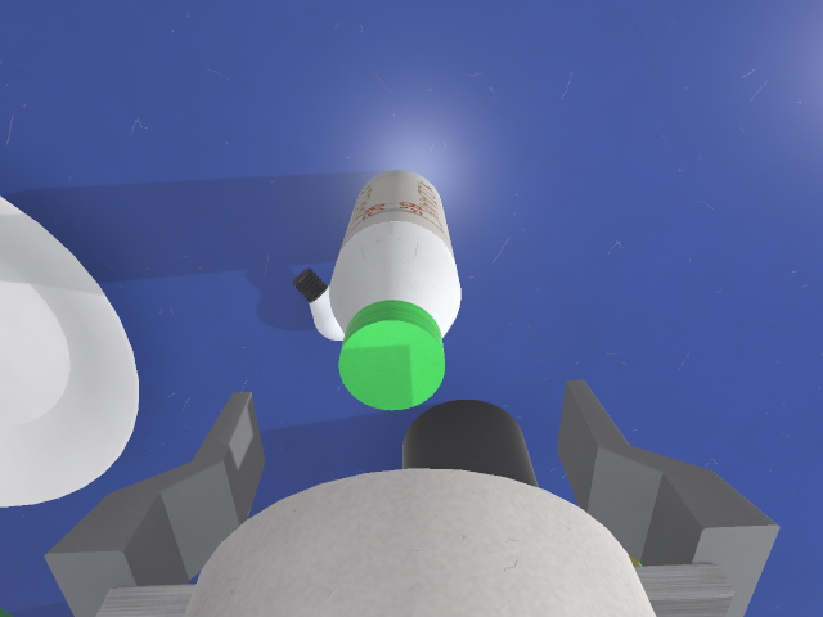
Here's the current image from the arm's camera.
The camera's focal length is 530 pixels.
The bottle at 395,292 sits 1.8 inches from the gripper's fingertips.
Relative to my fingers, the bulb at 319,304 is on my left.
In the pointing direction, the distance still to close between the jaws and the bulb at 319,304 is 6.0 inches.
To bring the jaws onto the spot at 719,473 vertically in the wrist view, the gripper should travel 7.4 inches down.
